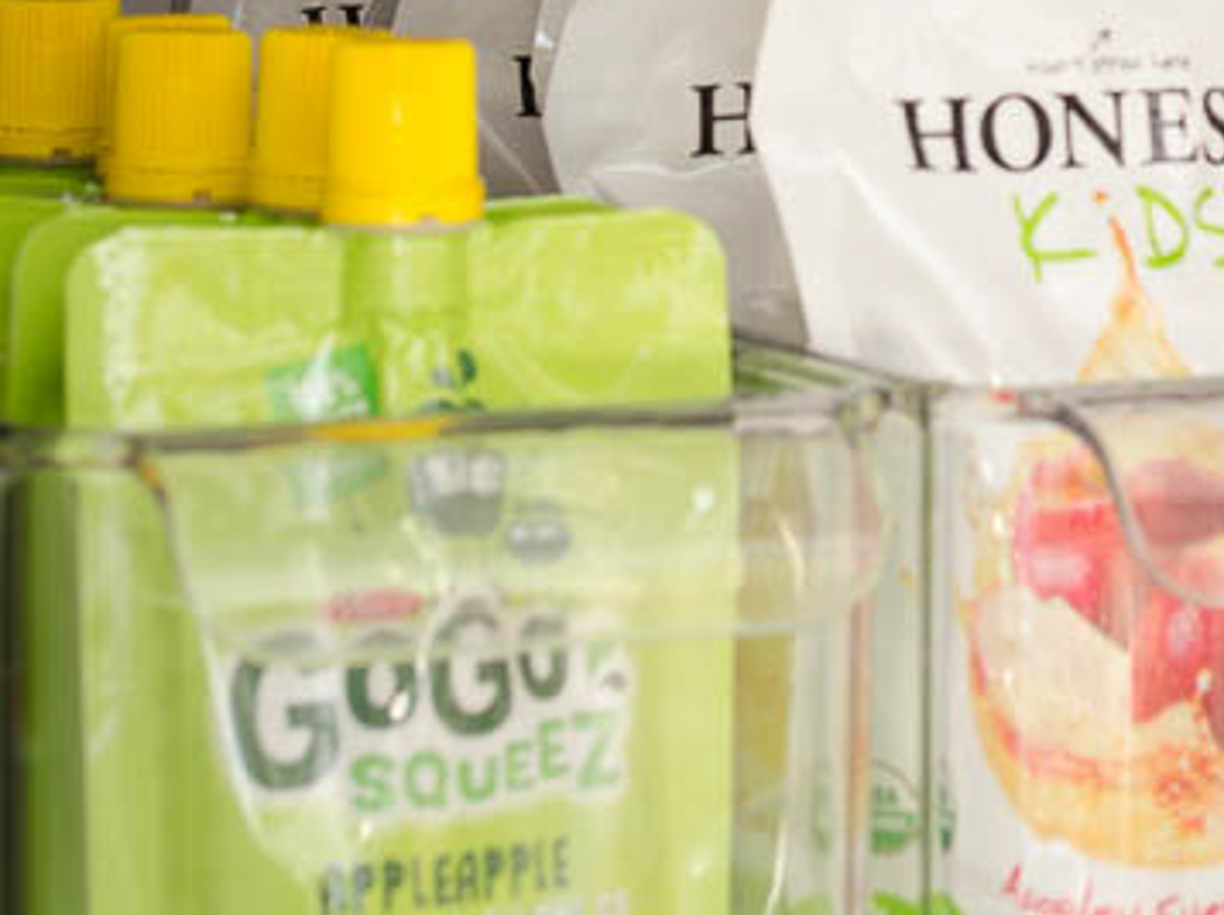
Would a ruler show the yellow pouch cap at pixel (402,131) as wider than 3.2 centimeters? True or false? False
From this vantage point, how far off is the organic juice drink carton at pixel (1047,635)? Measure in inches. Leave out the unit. 24.2
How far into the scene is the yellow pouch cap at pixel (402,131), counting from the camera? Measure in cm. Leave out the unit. 59.5
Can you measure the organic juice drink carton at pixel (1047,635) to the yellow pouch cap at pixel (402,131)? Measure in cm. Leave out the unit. 9.7
